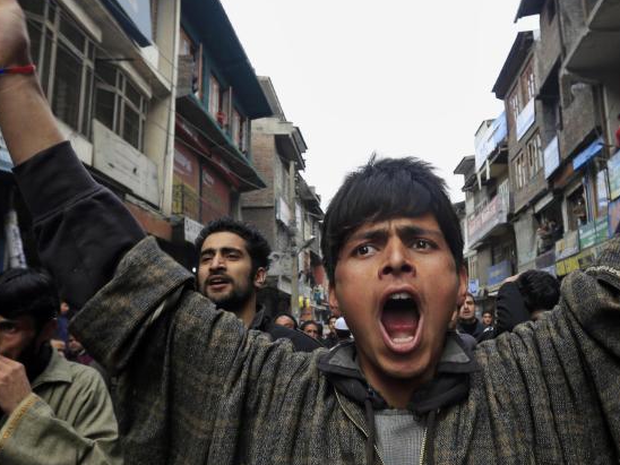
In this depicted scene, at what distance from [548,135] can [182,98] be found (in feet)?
42.5

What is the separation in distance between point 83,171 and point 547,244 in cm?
2223

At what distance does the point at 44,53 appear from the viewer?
10546mm

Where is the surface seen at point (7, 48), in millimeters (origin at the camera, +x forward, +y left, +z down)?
(1427, 695, -427)

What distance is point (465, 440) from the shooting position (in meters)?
1.24

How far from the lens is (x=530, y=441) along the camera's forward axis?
1236 millimetres

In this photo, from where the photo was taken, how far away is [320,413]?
1.32 m

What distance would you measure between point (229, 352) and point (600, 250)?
2.60 feet

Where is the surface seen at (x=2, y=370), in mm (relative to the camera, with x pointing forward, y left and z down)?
(2119, 1019, 456)

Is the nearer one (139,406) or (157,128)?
(139,406)

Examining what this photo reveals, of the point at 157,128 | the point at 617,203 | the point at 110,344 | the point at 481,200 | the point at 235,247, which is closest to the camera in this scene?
the point at 110,344

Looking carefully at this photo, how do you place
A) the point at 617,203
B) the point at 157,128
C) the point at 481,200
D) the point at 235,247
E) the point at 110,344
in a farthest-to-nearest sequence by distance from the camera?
the point at 481,200 > the point at 157,128 > the point at 617,203 > the point at 235,247 > the point at 110,344

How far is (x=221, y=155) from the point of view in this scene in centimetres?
2299

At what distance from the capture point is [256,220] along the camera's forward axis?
1218 inches

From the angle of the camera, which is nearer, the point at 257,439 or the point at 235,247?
the point at 257,439

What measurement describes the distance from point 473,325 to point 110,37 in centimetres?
1015

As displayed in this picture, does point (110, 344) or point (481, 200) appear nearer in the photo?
point (110, 344)

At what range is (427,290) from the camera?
4.56 feet

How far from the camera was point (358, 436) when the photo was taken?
51.2 inches

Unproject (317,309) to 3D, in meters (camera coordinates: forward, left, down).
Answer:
(47.88, -0.64, 5.97)

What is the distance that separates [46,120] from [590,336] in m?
1.27

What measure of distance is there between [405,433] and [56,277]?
81 centimetres

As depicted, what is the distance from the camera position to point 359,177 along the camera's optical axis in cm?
160
